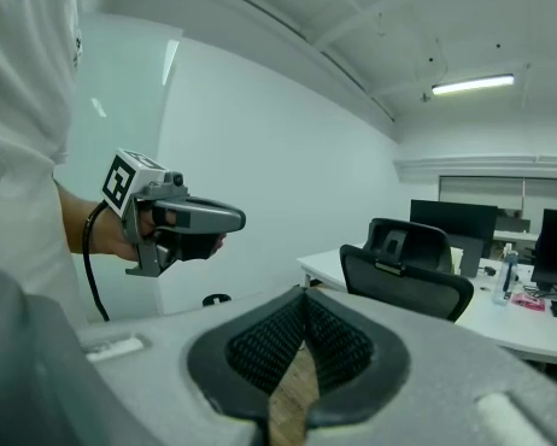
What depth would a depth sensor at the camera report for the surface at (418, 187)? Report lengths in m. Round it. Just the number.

3.4

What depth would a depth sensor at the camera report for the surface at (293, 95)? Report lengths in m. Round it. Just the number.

1.9

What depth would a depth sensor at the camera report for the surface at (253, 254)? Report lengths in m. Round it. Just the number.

1.9

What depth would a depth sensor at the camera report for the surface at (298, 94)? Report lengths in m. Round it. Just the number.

1.9

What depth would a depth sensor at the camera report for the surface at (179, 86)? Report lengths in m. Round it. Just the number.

1.3

